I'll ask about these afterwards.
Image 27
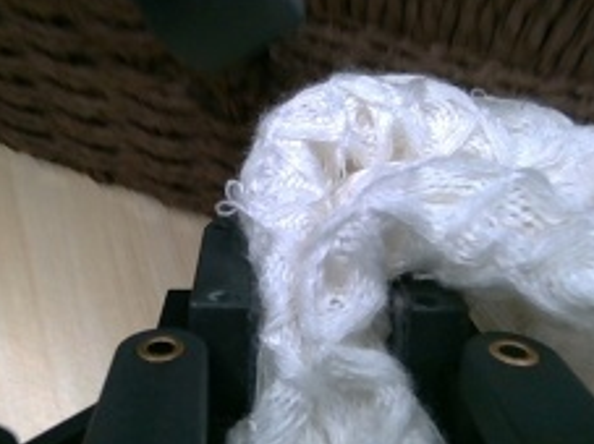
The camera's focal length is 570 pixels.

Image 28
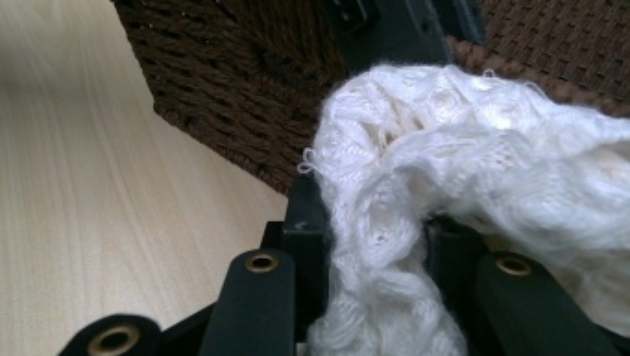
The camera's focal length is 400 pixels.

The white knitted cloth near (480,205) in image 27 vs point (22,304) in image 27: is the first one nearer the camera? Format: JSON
{"estimate": true}
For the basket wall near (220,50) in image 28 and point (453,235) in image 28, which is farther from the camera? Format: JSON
{"estimate": "basket wall near (220,50) in image 28"}
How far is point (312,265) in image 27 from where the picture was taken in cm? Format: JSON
{"estimate_cm": 8}
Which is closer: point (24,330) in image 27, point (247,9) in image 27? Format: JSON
{"estimate": "point (247,9) in image 27"}
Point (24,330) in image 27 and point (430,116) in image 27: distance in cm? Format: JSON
{"estimate_cm": 14}
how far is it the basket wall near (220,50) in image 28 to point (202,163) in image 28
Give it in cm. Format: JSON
{"estimate_cm": 8}
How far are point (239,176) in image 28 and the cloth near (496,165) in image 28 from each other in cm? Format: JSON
{"estimate_cm": 17}
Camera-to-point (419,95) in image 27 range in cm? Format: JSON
{"estimate_cm": 8}
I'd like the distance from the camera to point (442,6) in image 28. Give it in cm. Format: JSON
{"estimate_cm": 10}
